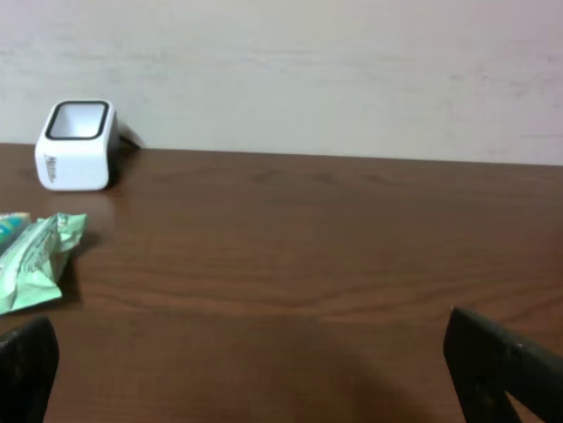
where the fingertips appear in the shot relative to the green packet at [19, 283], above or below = below
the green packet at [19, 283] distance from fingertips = 10.6 in
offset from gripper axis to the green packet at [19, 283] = 7.0 in to the left, then 4.2 in down
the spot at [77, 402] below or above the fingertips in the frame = below
